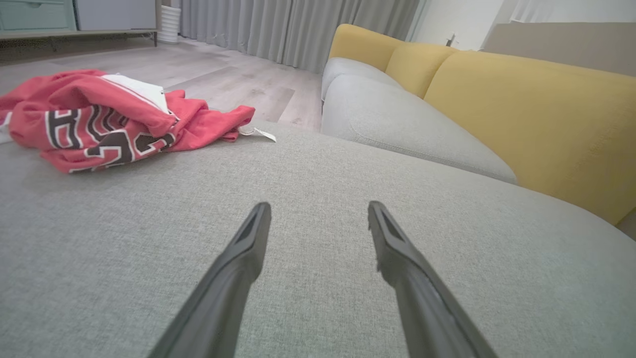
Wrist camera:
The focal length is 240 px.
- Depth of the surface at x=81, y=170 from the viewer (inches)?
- 9 inches
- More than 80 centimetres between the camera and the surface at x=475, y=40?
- yes
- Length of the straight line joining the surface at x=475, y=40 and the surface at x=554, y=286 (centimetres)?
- 206 centimetres
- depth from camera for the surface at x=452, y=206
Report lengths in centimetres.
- 32 centimetres
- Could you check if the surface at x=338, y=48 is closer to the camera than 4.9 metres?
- yes
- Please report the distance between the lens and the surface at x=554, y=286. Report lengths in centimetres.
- 24 centimetres
